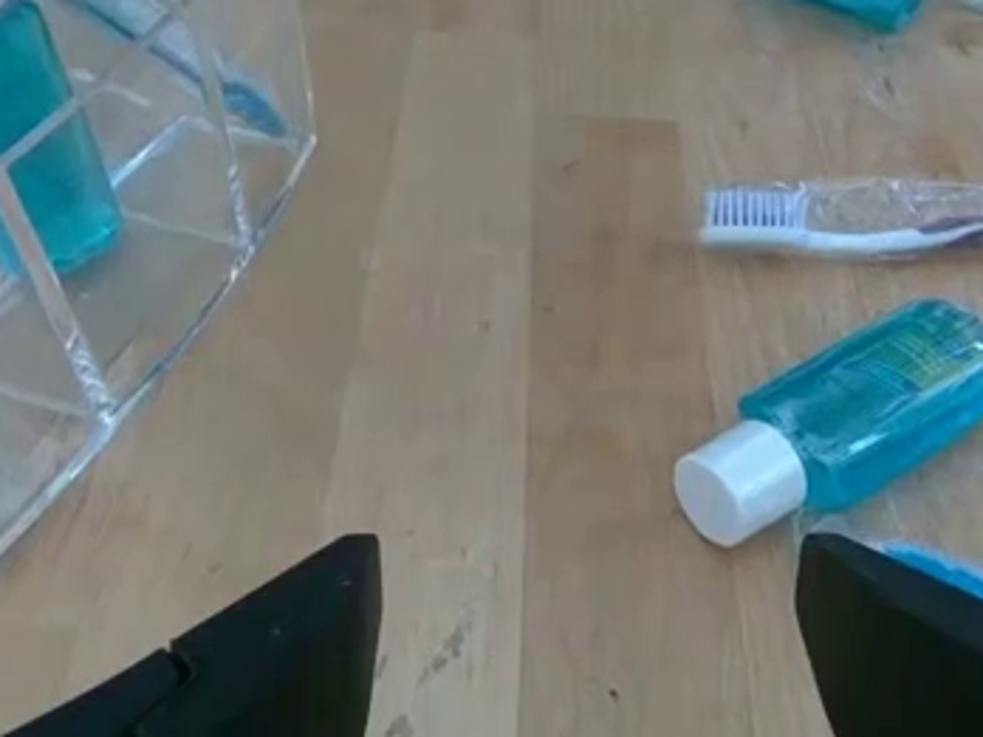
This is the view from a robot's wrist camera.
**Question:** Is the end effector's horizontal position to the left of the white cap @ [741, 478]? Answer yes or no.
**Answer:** Yes.

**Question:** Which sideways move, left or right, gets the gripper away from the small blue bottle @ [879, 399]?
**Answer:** Left.

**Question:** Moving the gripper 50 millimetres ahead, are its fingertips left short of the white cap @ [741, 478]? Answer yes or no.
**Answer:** Yes.

